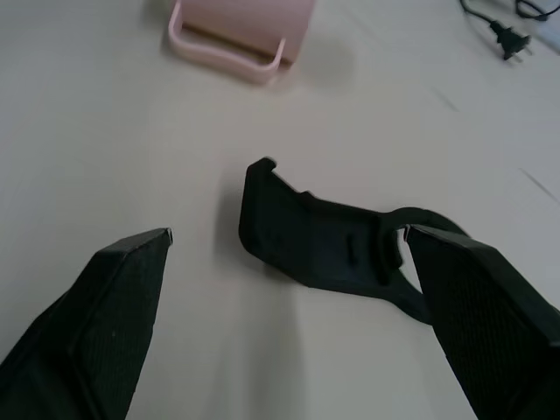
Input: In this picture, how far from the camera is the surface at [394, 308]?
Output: I'd say 18.0 centimetres.
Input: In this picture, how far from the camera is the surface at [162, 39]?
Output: I'd say 23.2 centimetres.
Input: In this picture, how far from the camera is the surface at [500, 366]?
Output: I'd say 6.3 centimetres.
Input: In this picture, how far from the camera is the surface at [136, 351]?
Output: I'd say 7.5 centimetres.
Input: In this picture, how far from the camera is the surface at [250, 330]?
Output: I'd say 15.1 centimetres.
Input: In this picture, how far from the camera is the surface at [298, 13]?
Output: I'd say 22.6 centimetres.
